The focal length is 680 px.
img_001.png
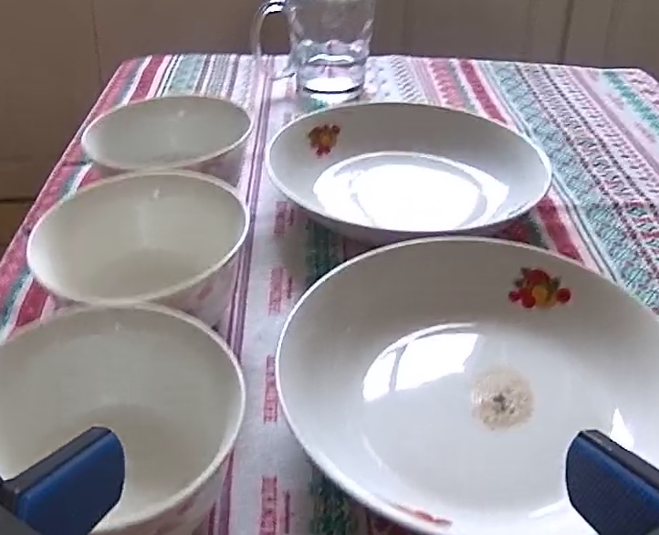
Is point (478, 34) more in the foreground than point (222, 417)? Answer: no
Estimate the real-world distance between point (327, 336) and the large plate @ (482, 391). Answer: approximately 7.4 cm
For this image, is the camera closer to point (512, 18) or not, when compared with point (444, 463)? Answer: no
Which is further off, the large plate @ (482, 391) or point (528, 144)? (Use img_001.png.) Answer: point (528, 144)
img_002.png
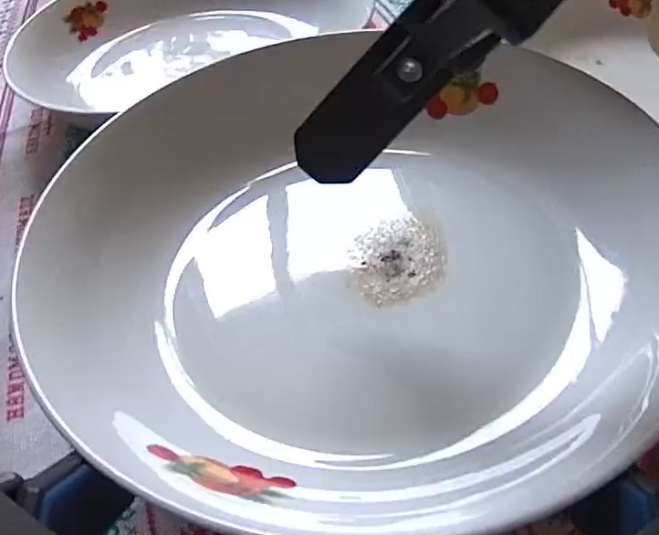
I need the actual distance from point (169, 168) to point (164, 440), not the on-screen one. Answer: approximately 8.7 cm
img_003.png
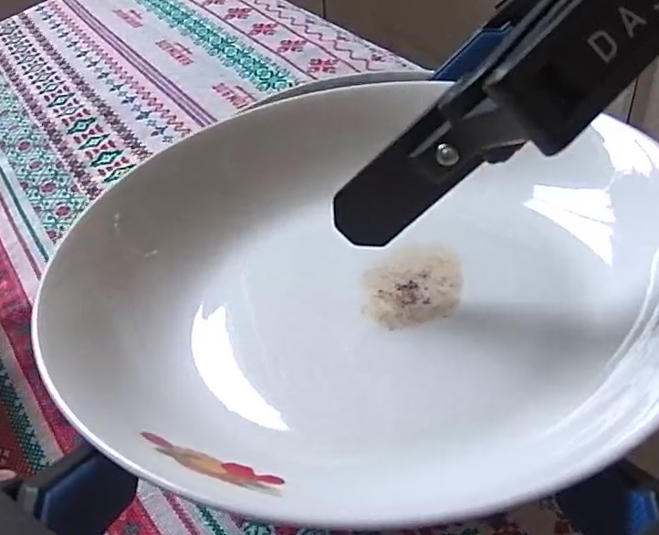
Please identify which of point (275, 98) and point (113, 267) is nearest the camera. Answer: point (113, 267)
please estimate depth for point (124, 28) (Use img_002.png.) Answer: approximately 35.1 cm
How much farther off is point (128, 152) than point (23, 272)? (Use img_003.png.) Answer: approximately 4.8 cm
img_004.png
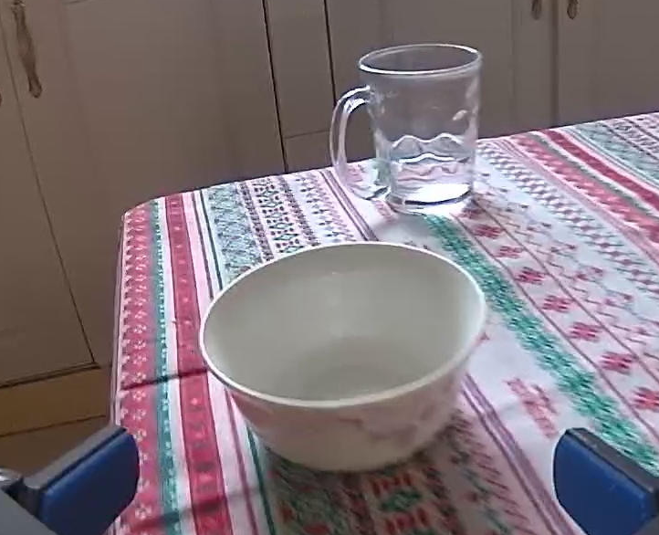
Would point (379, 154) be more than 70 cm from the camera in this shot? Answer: no
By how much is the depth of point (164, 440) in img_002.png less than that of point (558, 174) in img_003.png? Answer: 5.5 cm
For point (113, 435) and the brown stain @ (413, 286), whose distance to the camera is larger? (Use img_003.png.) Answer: the brown stain @ (413, 286)
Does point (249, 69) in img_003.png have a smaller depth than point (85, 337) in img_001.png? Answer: no
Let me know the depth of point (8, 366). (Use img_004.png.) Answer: approximately 105.0 cm
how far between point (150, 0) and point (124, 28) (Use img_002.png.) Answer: approximately 2.3 cm
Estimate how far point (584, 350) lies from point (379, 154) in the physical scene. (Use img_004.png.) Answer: approximately 19.7 cm
